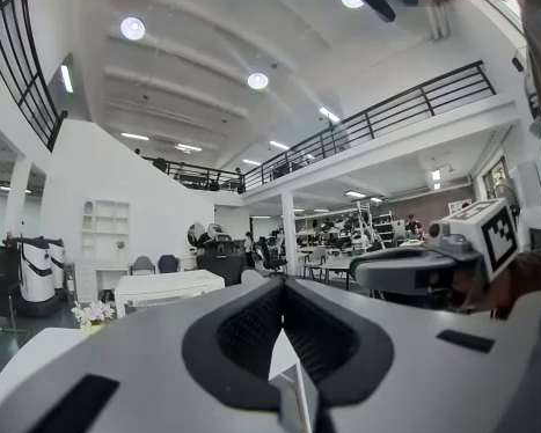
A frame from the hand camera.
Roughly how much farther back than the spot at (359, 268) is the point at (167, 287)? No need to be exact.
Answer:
46 centimeters
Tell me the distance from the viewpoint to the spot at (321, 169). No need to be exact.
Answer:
406 centimeters
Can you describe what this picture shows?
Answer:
A wide-angle view from behind a dark gripper looks across a large white two-level workspace with tables, chairs, shelves, equipment and a black-railed balcony.
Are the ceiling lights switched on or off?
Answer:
Switched on
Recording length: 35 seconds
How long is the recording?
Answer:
The recording is 35 seconds long.
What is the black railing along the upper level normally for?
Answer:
Keeping people from falling
